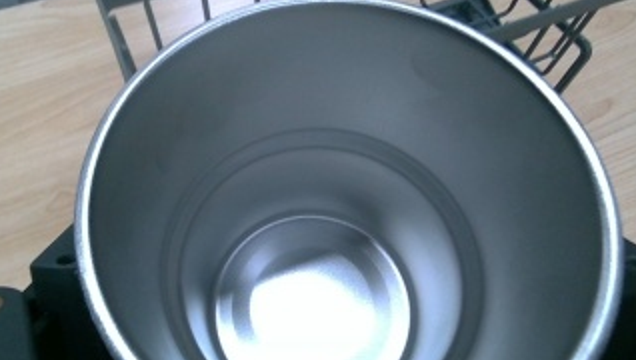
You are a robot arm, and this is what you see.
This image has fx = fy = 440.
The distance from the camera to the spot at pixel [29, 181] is 0.25 meters.
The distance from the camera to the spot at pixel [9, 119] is 0.27 meters.
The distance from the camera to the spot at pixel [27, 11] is 0.33 meters.
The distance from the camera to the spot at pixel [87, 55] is 0.31 meters.
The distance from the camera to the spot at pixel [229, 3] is 0.34 meters.
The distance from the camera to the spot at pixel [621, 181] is 0.28 meters.
